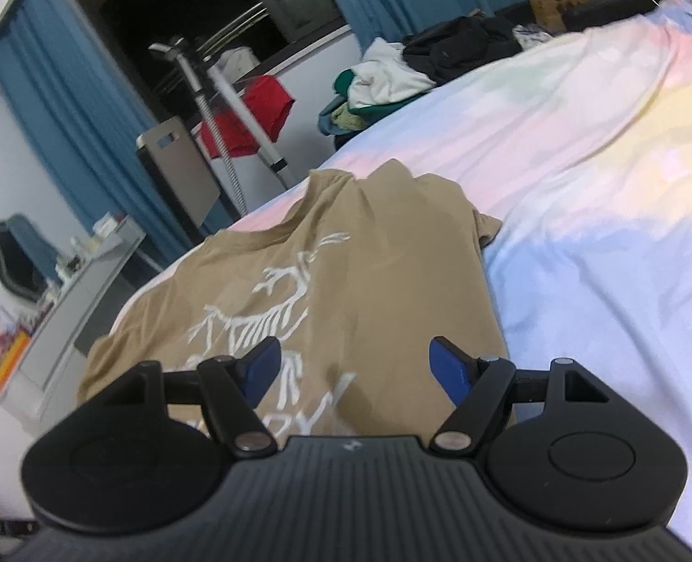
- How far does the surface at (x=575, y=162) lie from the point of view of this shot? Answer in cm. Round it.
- 24 cm
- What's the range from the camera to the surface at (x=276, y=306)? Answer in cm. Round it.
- 30 cm
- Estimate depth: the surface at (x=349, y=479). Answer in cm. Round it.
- 5 cm
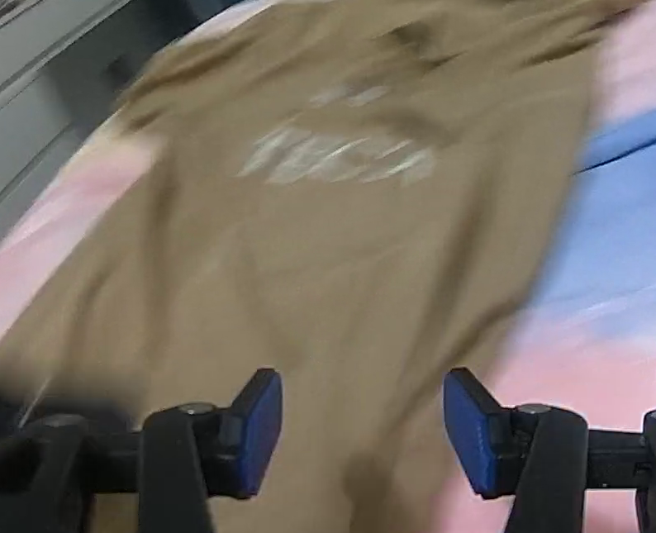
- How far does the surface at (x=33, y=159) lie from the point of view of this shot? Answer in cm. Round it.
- 130 cm
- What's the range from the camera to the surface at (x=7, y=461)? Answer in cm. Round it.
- 8 cm
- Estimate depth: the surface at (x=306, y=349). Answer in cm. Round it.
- 29 cm
